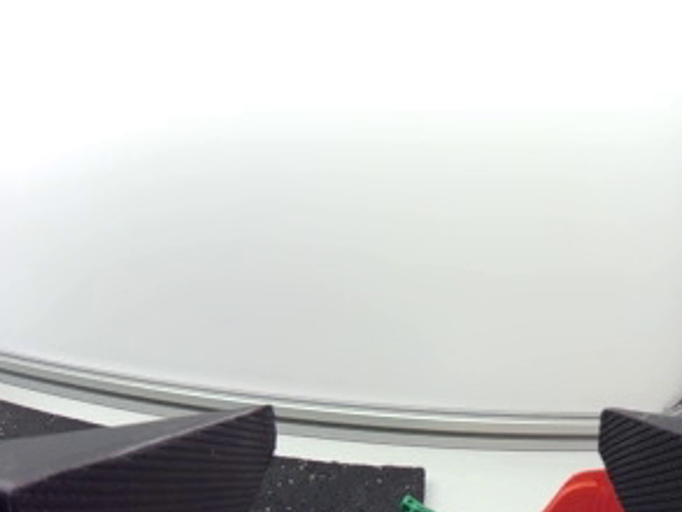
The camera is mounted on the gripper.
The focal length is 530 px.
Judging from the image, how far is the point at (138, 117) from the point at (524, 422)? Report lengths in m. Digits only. 0.640
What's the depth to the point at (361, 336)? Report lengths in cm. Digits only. 64.8
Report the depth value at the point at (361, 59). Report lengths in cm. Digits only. 61.3
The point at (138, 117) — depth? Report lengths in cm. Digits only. 67.3
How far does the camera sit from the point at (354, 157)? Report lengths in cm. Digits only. 62.7
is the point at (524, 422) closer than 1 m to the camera yes
